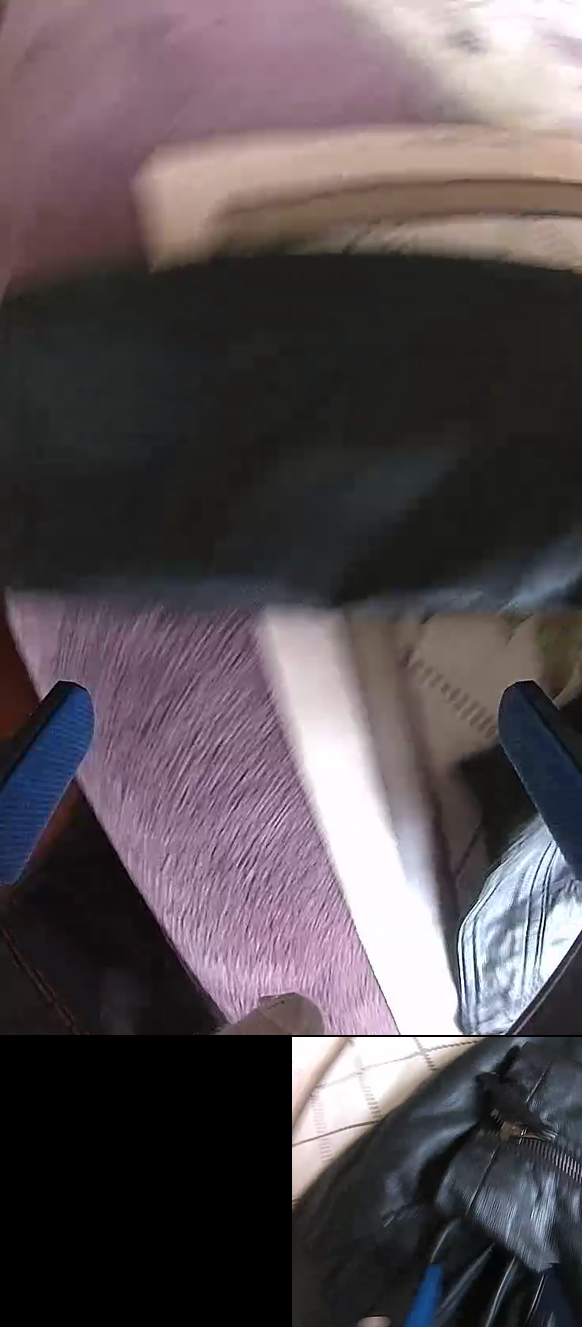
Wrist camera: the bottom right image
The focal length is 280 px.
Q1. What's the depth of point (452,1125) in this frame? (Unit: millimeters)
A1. 144 mm

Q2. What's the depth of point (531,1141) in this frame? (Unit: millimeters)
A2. 117 mm

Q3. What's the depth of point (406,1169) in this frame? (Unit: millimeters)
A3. 144 mm

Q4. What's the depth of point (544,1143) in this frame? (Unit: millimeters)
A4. 115 mm

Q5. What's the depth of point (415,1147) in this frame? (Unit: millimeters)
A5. 144 mm

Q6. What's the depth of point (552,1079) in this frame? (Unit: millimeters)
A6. 123 mm

